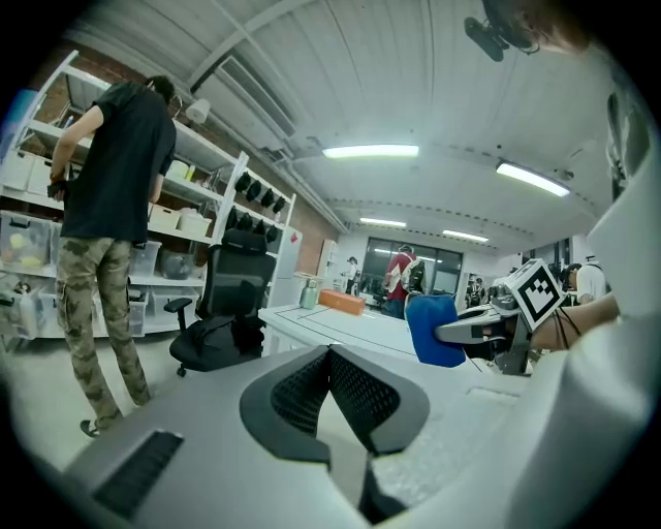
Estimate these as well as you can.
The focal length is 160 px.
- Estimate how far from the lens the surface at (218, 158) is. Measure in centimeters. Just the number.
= 123.3
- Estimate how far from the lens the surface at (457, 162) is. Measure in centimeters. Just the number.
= 166.4
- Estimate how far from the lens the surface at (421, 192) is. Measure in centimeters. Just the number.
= 276.0
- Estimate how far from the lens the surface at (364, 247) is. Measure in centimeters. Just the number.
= 540.1
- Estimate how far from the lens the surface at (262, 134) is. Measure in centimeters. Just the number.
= 169.9
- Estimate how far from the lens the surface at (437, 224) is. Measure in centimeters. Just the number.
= 381.4
